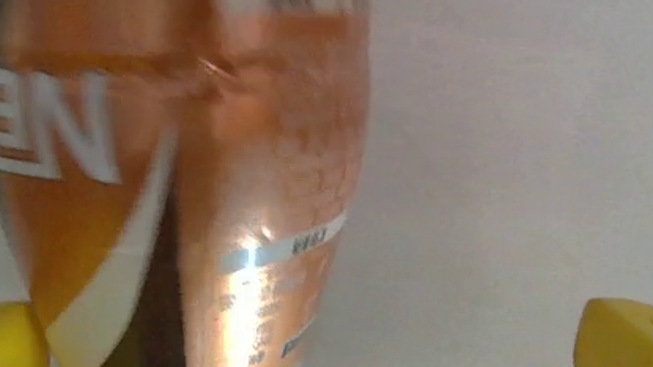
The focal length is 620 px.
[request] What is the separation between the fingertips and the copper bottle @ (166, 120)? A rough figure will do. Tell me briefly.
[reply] 4 centimeters from the fingertips.
